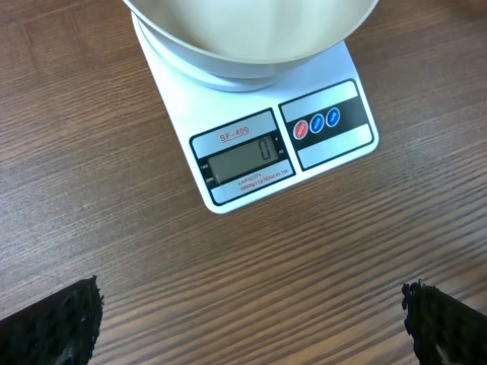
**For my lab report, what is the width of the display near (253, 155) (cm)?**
about 1.9 cm

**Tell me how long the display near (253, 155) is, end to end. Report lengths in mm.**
about 50 mm

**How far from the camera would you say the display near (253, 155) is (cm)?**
about 25.1 cm

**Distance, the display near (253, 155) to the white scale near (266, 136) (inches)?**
about 0.7 in

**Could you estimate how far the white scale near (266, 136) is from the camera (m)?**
about 0.252 m

